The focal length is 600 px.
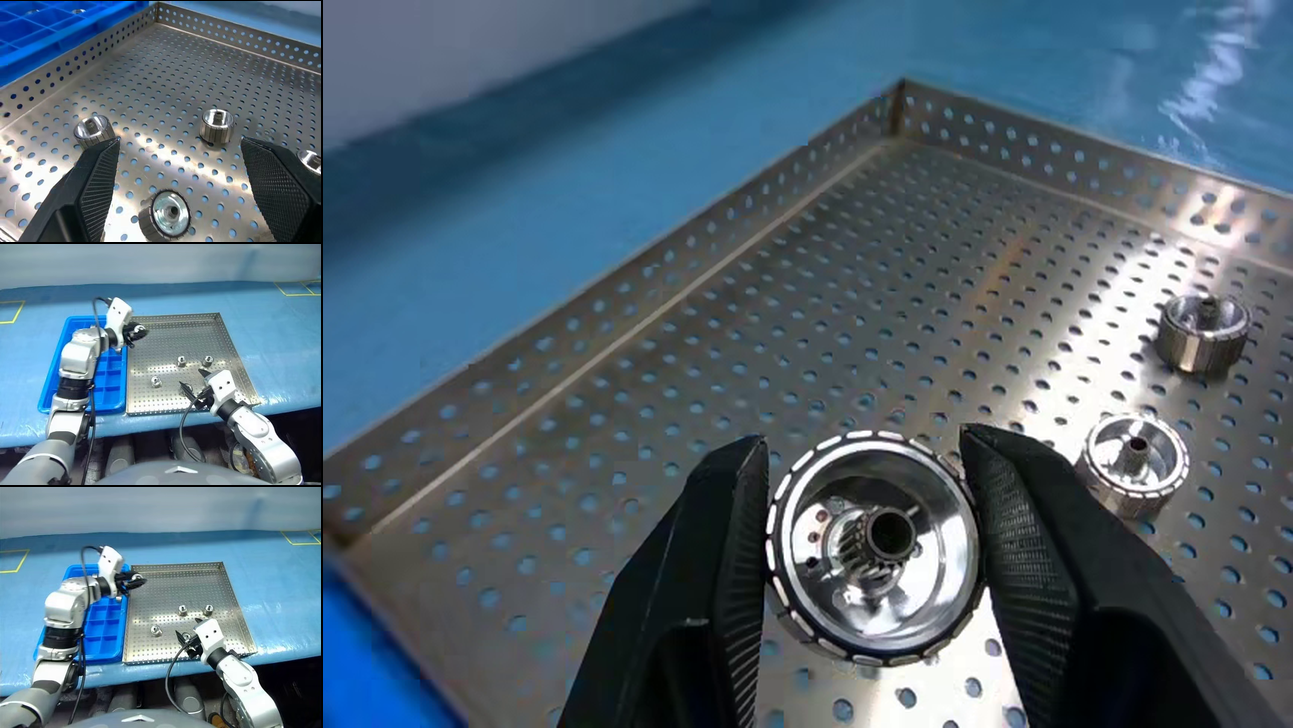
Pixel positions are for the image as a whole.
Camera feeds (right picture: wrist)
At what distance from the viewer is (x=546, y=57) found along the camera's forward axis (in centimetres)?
50.8

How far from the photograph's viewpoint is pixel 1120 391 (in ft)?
0.905

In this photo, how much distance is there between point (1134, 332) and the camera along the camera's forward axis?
0.300m

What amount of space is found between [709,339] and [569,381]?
68mm

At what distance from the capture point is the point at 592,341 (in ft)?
0.924

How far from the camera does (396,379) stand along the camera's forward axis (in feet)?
0.950

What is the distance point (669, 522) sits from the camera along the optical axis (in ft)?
0.255

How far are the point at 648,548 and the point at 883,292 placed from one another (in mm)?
252

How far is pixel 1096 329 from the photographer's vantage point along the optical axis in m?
0.301

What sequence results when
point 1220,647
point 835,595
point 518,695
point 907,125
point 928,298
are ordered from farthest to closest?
point 907,125, point 928,298, point 518,695, point 835,595, point 1220,647

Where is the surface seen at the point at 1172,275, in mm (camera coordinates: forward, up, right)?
(330, 52, 203)

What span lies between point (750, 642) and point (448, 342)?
29.3 centimetres

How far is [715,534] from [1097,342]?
27.3 centimetres

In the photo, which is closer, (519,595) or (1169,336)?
(519,595)

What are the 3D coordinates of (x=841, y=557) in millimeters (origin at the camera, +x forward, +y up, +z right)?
(96, -30, 6)

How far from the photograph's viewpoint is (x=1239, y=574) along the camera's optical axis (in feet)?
0.724

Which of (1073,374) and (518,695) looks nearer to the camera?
(518,695)
